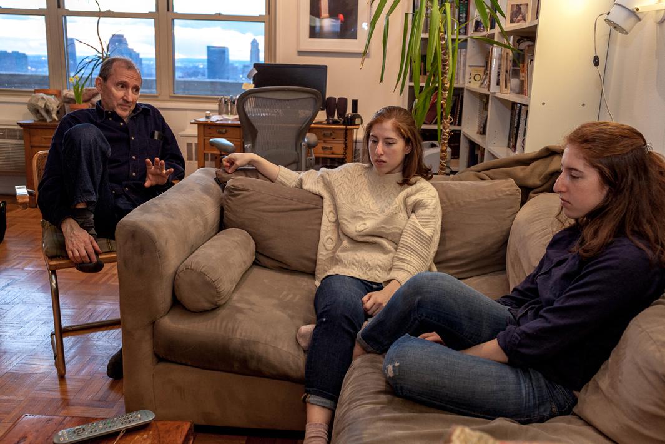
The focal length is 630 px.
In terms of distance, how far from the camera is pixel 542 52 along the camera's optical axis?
265 centimetres

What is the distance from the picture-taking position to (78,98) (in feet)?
15.5

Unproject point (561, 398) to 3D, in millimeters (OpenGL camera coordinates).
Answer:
(487, -373, -1331)

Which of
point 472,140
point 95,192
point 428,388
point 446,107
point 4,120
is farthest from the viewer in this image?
point 4,120

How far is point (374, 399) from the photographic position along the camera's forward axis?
1393mm

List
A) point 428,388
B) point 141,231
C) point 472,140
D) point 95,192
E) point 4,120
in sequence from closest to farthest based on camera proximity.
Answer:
point 428,388
point 141,231
point 95,192
point 472,140
point 4,120

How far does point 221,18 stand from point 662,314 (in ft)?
14.9

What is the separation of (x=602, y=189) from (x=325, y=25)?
383 centimetres

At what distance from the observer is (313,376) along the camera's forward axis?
1.65m

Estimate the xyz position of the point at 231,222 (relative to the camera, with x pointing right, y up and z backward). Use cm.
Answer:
(-35, 0, -221)

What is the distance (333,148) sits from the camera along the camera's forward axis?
4398mm

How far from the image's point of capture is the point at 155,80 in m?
5.16

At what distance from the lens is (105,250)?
2197 millimetres

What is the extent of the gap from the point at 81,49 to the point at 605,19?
4.28 metres

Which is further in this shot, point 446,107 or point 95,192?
point 446,107

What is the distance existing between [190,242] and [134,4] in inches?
148

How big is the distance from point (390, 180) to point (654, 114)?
3.33 feet

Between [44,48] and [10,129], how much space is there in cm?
73

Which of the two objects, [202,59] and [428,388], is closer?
[428,388]

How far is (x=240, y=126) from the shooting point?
4246mm

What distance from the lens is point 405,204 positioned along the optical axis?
204 centimetres

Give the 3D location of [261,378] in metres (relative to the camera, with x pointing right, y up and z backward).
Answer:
(-0.20, -0.45, -1.79)
